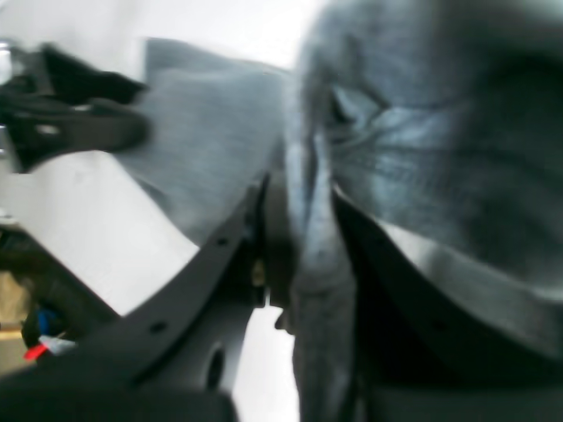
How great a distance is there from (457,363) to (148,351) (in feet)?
0.16

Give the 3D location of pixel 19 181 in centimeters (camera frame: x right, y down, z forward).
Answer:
(-35.0, -4.0, 44.9)

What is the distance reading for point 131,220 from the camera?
1.116ft

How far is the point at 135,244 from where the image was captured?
0.34m

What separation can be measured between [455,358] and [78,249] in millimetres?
415

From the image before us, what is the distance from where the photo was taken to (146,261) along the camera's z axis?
0.32 metres

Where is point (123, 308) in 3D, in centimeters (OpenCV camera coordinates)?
(-15.7, 9.7, 33.1)

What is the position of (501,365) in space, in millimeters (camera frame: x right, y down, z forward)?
(34, 24, 47)

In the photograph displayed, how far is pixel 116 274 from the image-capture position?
1.122 ft

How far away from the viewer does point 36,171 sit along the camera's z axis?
0.43 meters

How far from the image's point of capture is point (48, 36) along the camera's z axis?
0.43 metres

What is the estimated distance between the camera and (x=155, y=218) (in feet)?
1.06

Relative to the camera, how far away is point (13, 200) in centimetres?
45.0

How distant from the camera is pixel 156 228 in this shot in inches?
12.70
